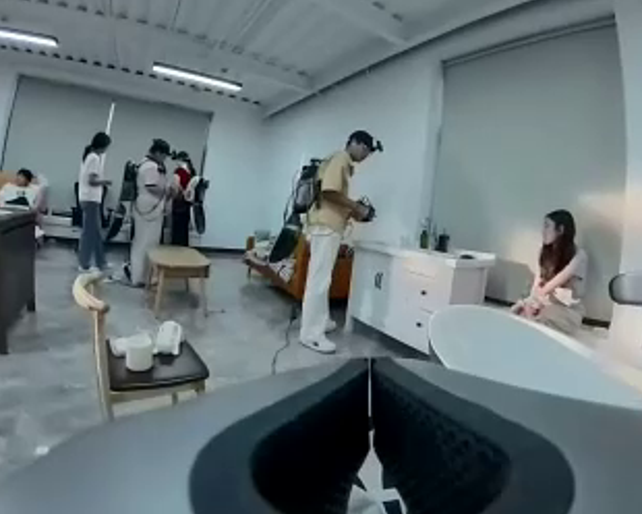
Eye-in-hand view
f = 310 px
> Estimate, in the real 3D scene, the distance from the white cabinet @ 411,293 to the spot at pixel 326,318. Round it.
~0.7 metres
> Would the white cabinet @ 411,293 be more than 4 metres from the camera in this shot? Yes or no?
no
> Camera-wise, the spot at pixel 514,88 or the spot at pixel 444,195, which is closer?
the spot at pixel 514,88
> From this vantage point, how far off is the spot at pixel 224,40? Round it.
~3.3 metres
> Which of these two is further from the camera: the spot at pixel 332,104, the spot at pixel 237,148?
the spot at pixel 237,148
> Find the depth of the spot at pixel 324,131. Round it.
~4.0 metres
